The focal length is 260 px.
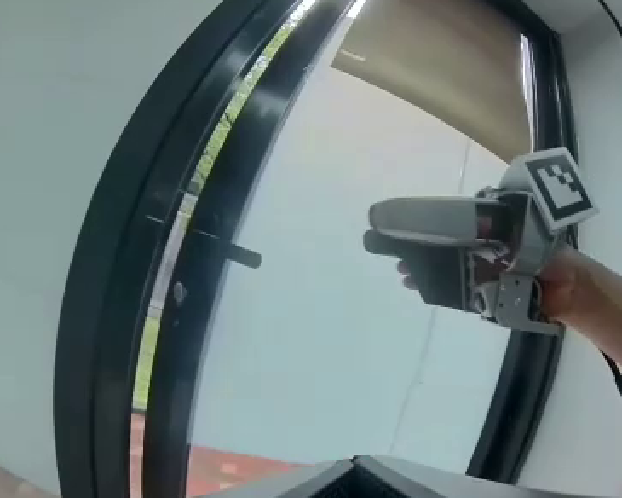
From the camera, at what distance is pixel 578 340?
40.8 cm

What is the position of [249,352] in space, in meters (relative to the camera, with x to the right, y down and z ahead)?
(-0.104, 0.163, 0.392)

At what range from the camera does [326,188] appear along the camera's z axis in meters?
0.47

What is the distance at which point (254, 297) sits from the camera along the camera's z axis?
1.355 feet

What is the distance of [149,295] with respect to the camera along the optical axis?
31.9 cm

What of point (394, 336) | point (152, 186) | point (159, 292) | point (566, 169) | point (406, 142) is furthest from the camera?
point (406, 142)

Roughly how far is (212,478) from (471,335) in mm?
595

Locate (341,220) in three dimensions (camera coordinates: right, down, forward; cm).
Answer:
(5.4, -5.1, 46.6)

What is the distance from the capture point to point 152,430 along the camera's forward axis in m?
0.32

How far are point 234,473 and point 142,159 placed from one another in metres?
0.50

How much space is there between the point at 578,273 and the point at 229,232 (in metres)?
0.45

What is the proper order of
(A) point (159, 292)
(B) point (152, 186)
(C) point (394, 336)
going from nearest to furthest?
1. (B) point (152, 186)
2. (A) point (159, 292)
3. (C) point (394, 336)

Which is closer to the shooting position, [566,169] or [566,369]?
[566,169]

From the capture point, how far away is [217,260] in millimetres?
409

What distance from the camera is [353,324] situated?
1.407ft

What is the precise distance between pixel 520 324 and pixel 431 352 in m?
0.33

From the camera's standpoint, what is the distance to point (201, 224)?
0.41 meters

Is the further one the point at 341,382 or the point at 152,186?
the point at 341,382

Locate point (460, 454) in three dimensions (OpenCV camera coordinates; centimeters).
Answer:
(34.5, 46.1, 40.2)

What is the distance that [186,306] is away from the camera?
378mm

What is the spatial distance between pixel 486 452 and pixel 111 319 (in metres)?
0.81

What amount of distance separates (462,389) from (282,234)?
492 mm
